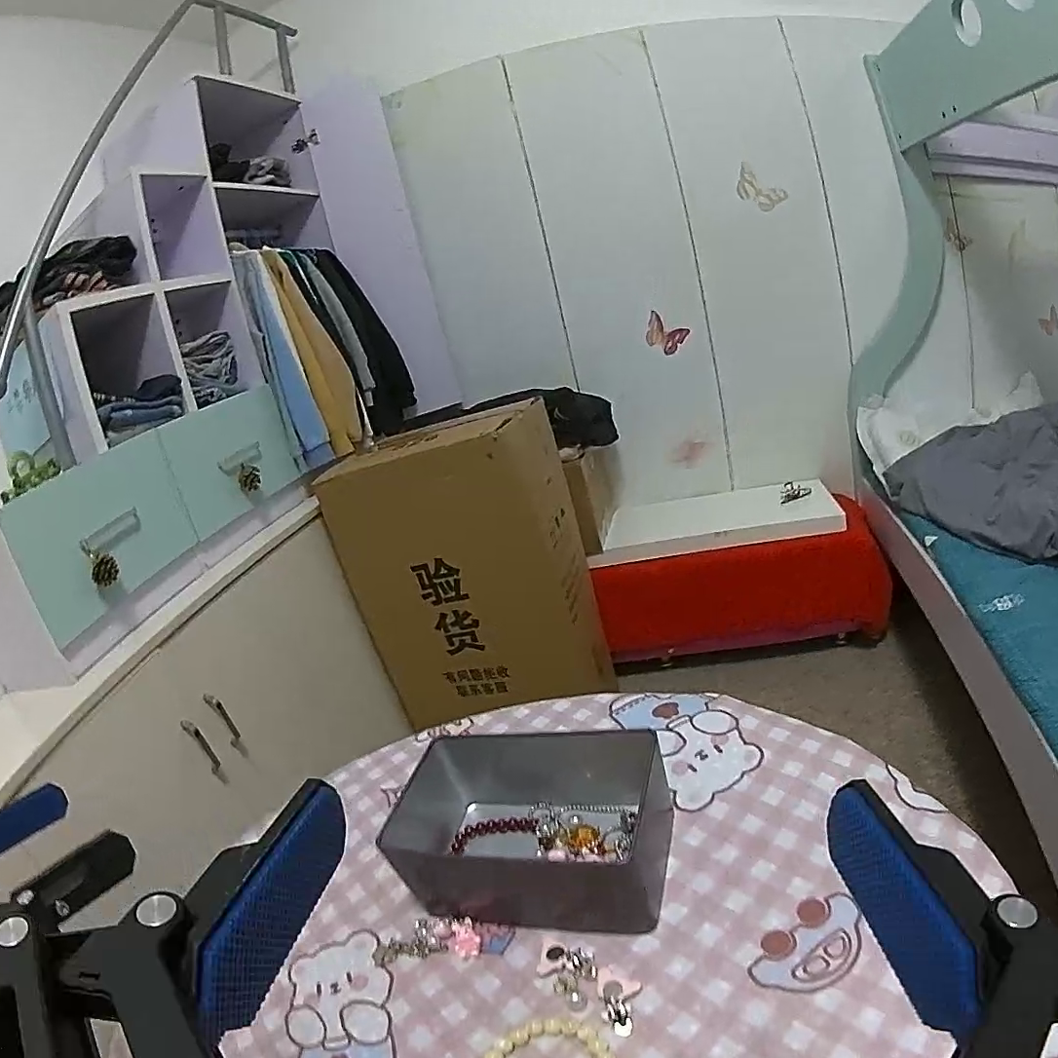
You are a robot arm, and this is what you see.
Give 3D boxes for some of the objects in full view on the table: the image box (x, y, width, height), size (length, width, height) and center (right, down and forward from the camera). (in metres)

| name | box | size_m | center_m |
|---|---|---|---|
| gray plastic box | [378, 731, 296, 203] | [0.156, 0.102, 0.065] | [-0.001, 0.167, 0.306] |

